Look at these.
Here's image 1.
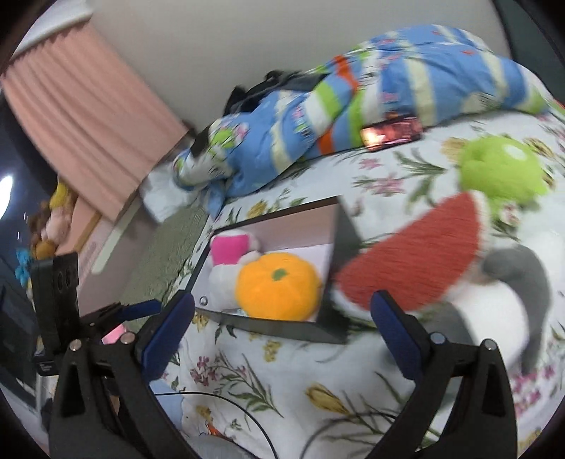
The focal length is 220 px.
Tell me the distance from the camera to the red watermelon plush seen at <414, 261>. The camera is 7.6 inches from the red watermelon plush seen at <414, 261>.
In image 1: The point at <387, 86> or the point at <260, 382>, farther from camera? My answer is the point at <387, 86>.
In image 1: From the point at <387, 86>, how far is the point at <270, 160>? Roughly 15.6 inches in a straight line.
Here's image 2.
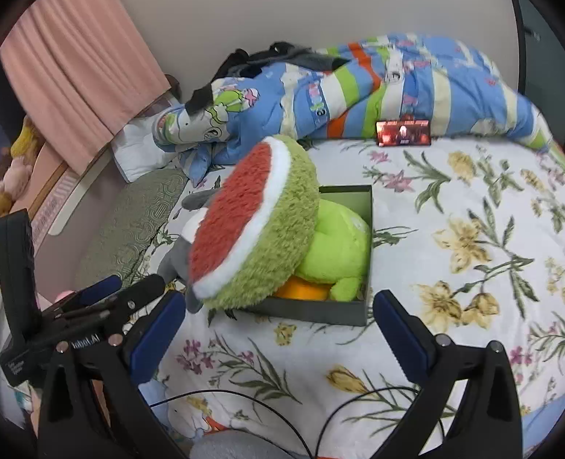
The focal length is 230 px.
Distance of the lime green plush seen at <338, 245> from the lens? The lime green plush seen at <338, 245> sits about 11.4 inches away.
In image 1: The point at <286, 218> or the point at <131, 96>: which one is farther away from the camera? Looks like the point at <131, 96>.
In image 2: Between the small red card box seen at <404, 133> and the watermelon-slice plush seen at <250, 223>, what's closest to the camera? The closer one is the watermelon-slice plush.
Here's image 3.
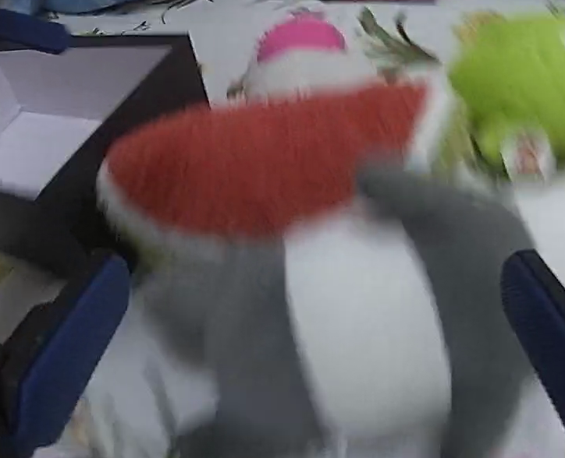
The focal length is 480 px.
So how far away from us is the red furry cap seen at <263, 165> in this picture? The red furry cap seen at <263, 165> sits about 10.5 inches away.
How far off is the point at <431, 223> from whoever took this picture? 8.5 inches from the camera.
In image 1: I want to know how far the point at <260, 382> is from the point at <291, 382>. Roughly 2.4 inches in a straight line.
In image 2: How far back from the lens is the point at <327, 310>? 10.7 inches from the camera.
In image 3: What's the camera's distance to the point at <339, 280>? Estimated at 8.5 inches.
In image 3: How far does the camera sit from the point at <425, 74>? Looks like 17.6 inches.
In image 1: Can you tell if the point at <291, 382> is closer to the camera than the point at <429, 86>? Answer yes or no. yes
